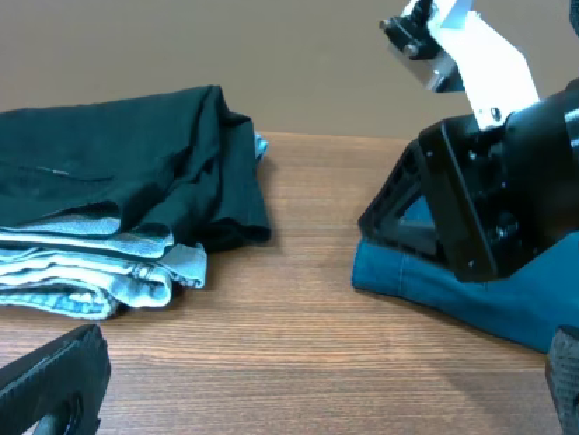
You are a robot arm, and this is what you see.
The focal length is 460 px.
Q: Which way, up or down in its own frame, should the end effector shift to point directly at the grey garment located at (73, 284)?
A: down
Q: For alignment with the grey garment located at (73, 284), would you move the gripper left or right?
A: left
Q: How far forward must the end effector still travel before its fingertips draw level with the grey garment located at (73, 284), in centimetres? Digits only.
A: 16.6
